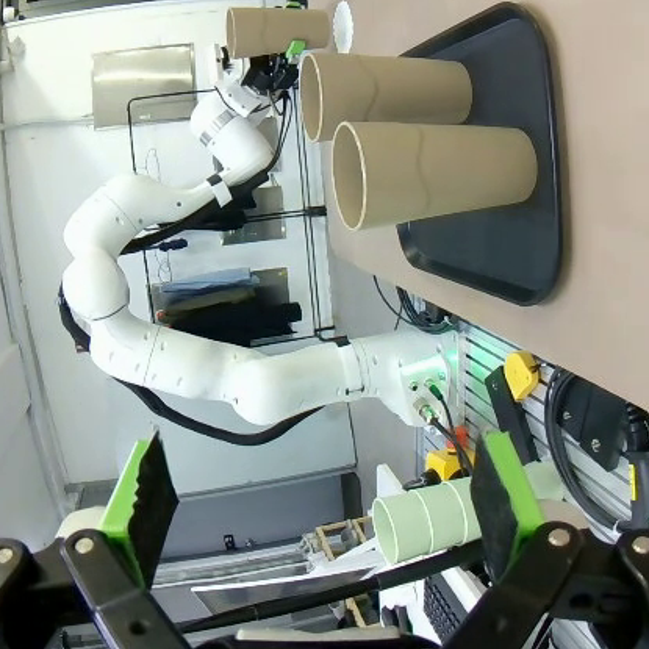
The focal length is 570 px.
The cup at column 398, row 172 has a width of 7.2 cm.
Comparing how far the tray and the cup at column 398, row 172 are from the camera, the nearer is the cup.
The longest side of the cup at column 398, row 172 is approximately 17.1 cm.
